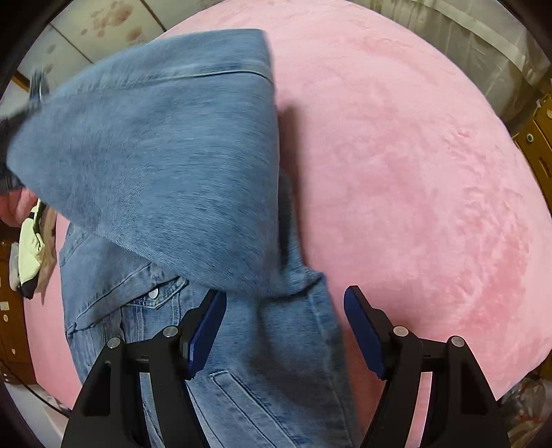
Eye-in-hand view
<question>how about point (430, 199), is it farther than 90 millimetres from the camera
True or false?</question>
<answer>true</answer>
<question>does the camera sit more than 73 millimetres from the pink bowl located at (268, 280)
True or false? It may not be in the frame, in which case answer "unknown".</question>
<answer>unknown</answer>
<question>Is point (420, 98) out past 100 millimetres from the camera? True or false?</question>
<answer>true</answer>
